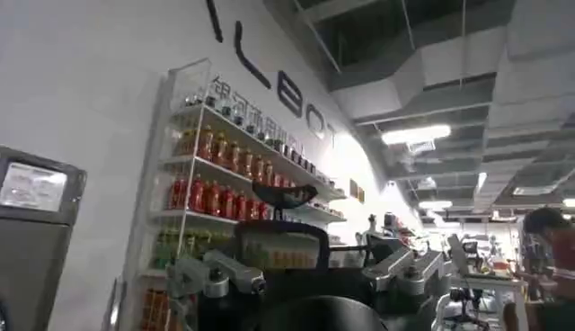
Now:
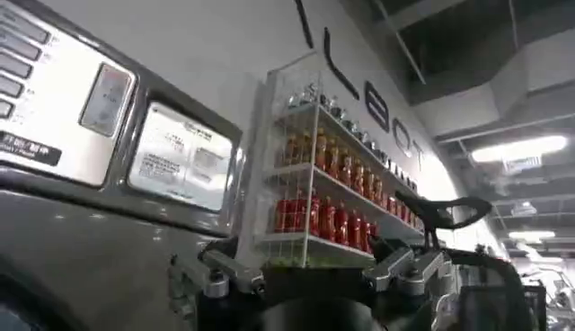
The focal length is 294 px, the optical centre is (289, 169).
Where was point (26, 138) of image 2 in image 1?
out of view
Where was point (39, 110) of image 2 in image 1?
out of view
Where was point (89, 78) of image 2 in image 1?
out of view
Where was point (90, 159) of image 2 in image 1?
out of view
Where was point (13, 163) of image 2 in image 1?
out of view
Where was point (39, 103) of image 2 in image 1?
out of view
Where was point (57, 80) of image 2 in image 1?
out of view
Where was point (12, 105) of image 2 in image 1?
out of view
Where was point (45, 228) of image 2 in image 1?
out of view
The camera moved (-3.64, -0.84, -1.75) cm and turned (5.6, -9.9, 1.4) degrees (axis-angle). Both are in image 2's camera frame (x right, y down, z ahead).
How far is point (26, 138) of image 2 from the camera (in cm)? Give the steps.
In image 1: out of view, so can't triangulate
Depth by eye ≈ 16.9 cm
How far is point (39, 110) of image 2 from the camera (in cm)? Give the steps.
In image 1: out of view, so can't triangulate
Depth by eye ≈ 17.6 cm
